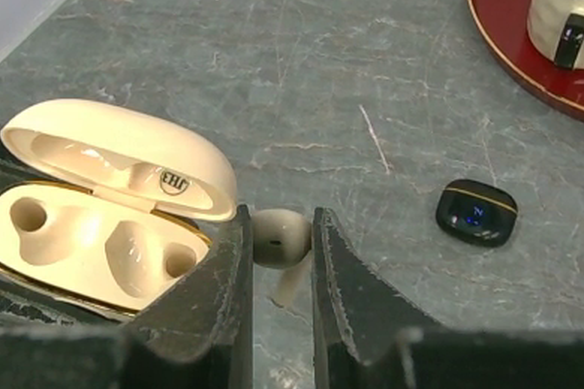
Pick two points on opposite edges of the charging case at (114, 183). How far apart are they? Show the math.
Physical span ≈ 4.2 cm
Edge pixels: (79, 303), (135, 113)
Span in the image = √((135 − 79)² + (303 − 113)²) = 198 px
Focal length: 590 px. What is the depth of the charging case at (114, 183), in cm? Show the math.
Distance from the camera = focal length × physical span ÷ span in the image = 590 × 4.2 ÷ 198 = 12.5 cm
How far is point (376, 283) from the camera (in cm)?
9.6
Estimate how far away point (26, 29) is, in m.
0.621
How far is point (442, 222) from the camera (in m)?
0.413
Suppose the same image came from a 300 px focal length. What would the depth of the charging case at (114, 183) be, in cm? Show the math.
Distance from the camera = focal length × physical span ÷ span in the image = 300 × 4.2 ÷ 198 = 6.4 cm
